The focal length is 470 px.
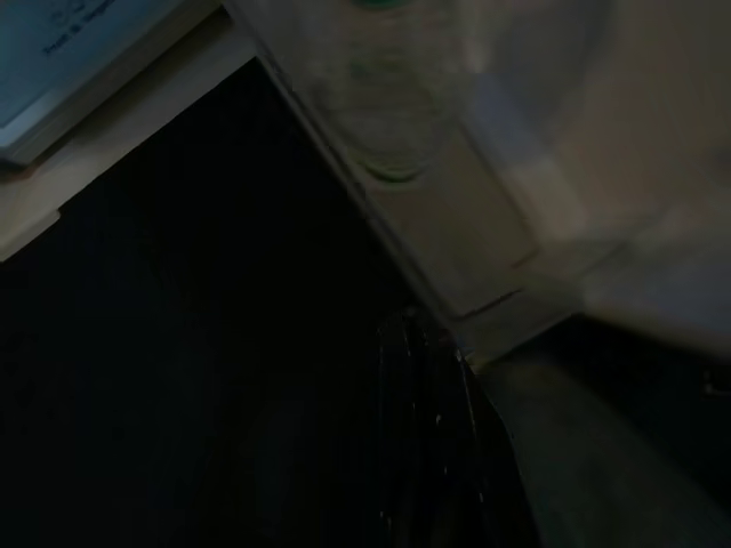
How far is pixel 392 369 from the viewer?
81 mm

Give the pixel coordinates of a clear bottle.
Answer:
[388, 103]

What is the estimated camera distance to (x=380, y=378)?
0.080 metres

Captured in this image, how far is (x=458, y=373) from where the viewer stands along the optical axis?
0.263 ft
